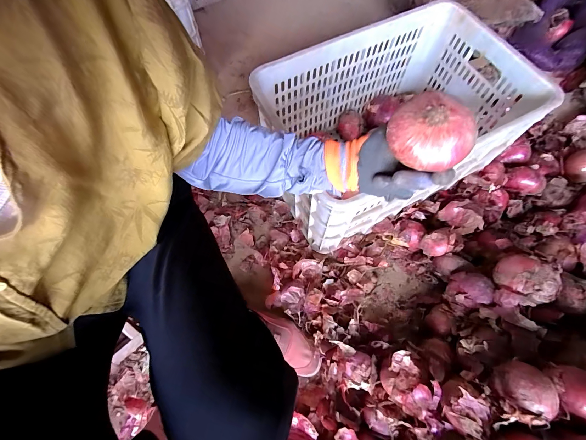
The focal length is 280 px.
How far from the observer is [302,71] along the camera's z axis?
2.062 feet

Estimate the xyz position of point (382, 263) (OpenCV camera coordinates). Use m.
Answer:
(0.209, 0.103, 0.664)

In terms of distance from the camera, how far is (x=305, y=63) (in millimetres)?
613

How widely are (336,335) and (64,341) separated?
0.495 m

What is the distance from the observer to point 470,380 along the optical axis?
487mm

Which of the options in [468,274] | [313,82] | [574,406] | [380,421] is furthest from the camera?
[313,82]

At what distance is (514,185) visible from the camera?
0.736 m

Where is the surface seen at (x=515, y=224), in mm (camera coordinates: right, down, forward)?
(545, 12, 706)

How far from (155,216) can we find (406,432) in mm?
593

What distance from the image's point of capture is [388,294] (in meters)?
0.692

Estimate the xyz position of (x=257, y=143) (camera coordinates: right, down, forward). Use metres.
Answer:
(-0.046, -0.100, 0.365)

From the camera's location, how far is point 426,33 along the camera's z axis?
706 millimetres

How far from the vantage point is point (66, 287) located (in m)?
0.262

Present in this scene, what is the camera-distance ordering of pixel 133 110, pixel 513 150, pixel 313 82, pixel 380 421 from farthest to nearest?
pixel 513 150
pixel 313 82
pixel 380 421
pixel 133 110

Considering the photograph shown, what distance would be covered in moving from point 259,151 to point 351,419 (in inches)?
22.14

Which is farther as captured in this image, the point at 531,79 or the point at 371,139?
the point at 531,79

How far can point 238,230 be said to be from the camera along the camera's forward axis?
2.458ft

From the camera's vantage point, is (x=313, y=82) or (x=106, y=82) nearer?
(x=106, y=82)

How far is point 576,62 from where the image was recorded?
0.909m

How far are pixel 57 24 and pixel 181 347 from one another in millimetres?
255

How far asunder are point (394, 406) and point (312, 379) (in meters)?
0.172

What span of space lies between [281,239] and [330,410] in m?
0.391

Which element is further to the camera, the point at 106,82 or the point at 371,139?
the point at 371,139
